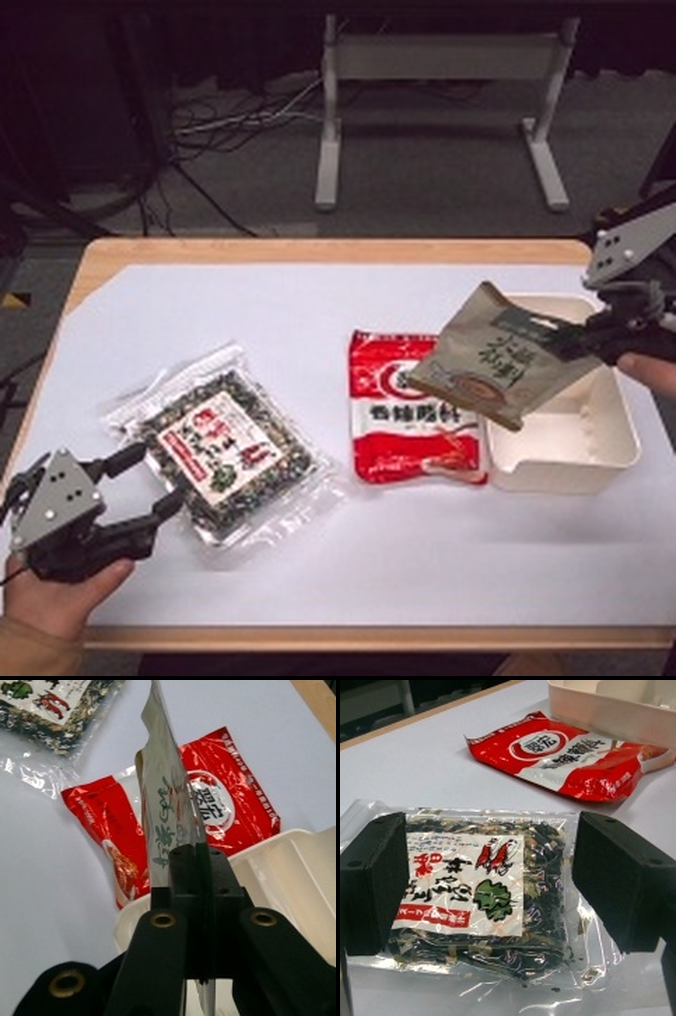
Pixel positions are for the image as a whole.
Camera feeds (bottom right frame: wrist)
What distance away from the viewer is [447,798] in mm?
323

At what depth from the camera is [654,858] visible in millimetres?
82

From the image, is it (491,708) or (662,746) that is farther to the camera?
(491,708)

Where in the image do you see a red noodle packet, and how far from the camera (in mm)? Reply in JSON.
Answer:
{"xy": [568, 752], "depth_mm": 381}

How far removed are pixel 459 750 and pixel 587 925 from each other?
298 millimetres

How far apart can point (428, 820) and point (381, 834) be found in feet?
0.64

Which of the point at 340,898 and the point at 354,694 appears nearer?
the point at 340,898

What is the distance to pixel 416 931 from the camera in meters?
0.19

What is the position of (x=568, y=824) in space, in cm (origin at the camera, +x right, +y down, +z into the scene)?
(5.3, -2.1, 27.8)

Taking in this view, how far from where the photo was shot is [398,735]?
45.2 centimetres

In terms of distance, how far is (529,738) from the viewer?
0.42m

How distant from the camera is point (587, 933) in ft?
0.65

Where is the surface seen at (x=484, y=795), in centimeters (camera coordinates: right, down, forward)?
(-2.6, -5.7, 32.7)

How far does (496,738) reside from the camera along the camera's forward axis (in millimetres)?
416

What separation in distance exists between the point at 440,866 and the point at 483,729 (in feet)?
0.98

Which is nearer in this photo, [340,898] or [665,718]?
[340,898]

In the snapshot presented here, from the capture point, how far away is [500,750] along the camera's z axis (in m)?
0.39
